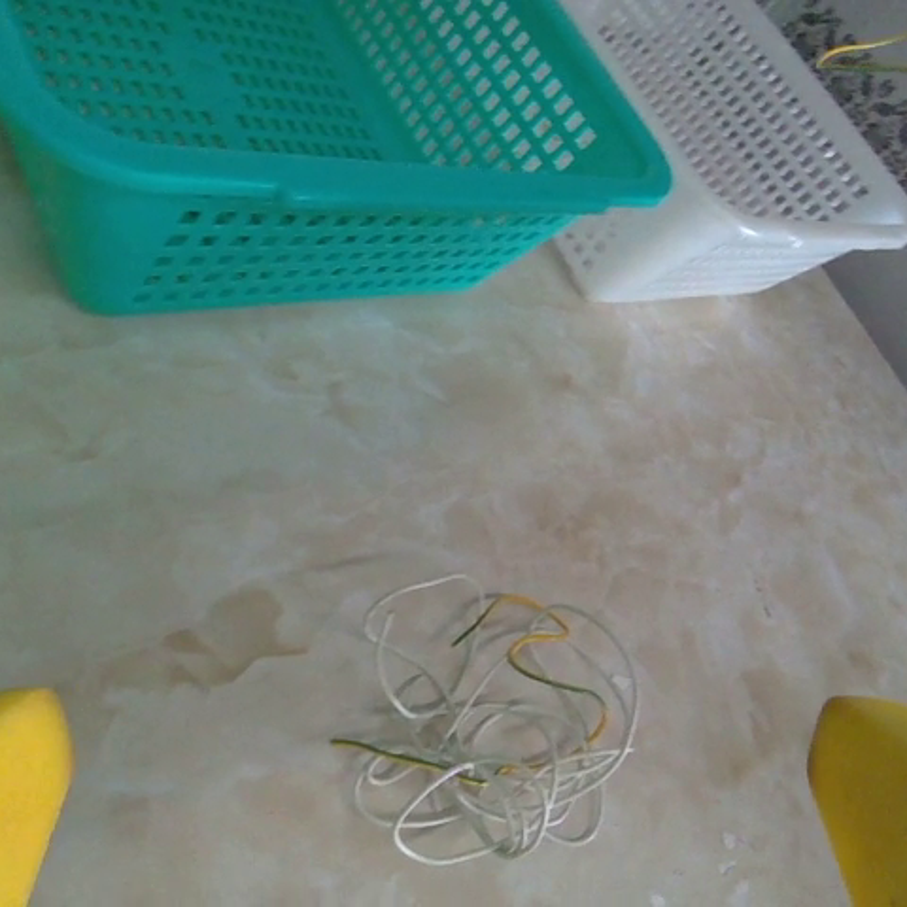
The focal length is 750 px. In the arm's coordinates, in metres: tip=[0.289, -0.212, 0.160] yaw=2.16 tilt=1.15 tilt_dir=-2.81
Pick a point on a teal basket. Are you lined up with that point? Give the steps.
Teal basket: pixel (276, 104)
Going straight down, the gripper lands at: (164, 864)
Error right in the image ≈ -0.021 m, ignoring height (the point only appears right of the landing spot because of the viewpoint)
Error up in the image ≈ 0.340 m
Image right, in the arm's axes = (cos(yaw), sin(yaw)) = (cos(2.16), sin(2.16)) = (-0.556, 0.831)
Image up, in the arm's axes = (-sin(yaw), cos(yaw)) = (-0.831, -0.556)
Move = error right × image right + error up × image up = -0.021 × (-0.556, 0.831) + 0.340 × (-0.831, -0.556) = (-0.271, -0.206) m
Target = tip + move = (0.289, -0.212) + (-0.271, -0.206) = (0.018, -0.418) m
Length of the move = √((-0.271)² + (-0.206)²) = 0.340 m
Lined up (within 0.02 m)? 0.340 ≥ 0.02, so no
